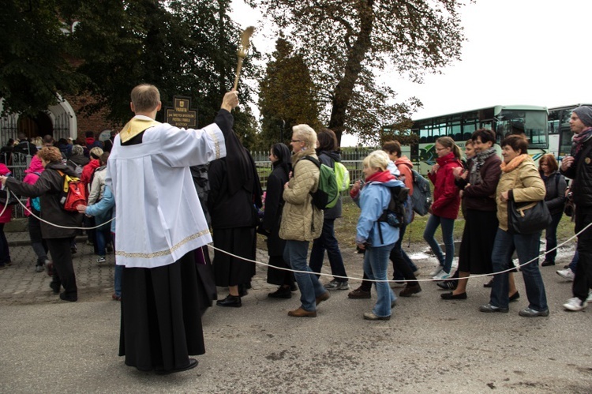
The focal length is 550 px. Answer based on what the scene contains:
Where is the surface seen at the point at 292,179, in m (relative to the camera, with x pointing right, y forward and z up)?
(-0.04, 5.38, 0.17)

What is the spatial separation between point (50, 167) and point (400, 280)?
417cm

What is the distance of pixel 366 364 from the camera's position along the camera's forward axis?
4.22 meters

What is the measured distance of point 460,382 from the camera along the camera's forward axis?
3877 millimetres

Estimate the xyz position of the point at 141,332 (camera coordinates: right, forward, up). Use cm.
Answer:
(-110, 389, -97)

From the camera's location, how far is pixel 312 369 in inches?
162

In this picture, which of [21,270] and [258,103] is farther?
[258,103]

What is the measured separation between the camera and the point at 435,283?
6828 millimetres

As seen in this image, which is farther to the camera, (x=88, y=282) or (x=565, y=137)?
(x=565, y=137)

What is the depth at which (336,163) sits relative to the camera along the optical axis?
21.9 feet

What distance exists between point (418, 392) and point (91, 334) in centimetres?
298

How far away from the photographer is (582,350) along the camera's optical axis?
4477 mm

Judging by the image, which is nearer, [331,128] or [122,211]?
[122,211]

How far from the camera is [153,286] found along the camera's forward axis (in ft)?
12.8

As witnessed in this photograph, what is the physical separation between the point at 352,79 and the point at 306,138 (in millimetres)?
14327

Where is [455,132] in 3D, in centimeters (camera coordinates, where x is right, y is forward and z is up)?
(828, 2839, 337)

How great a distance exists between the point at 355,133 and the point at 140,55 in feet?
27.9

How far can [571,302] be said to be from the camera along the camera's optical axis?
18.3 feet

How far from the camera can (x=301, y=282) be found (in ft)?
17.8

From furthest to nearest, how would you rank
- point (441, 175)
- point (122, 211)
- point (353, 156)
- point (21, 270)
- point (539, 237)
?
point (353, 156) > point (21, 270) > point (441, 175) > point (539, 237) > point (122, 211)

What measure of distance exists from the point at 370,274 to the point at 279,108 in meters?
14.9

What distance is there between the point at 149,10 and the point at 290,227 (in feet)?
56.1

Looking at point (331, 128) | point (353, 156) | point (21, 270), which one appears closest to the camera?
point (21, 270)
